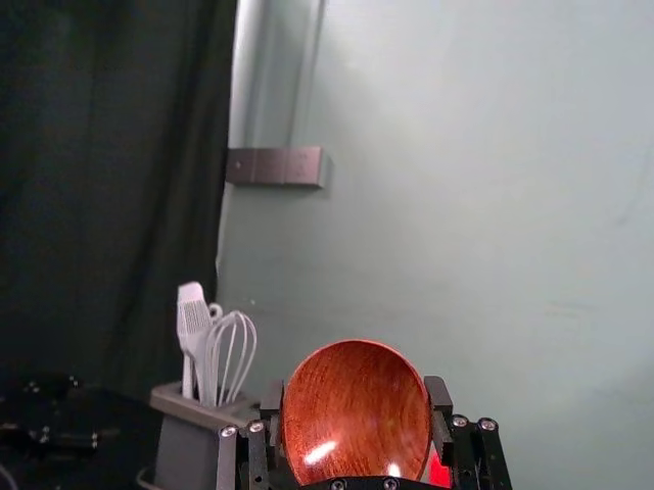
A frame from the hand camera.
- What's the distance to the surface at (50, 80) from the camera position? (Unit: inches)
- roughly 29.2 inches
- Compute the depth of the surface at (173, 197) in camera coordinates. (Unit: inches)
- roughly 36.6 inches
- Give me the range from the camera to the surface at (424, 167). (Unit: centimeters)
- roughly 83.7 centimeters
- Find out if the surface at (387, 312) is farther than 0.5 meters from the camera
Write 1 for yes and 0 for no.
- 1
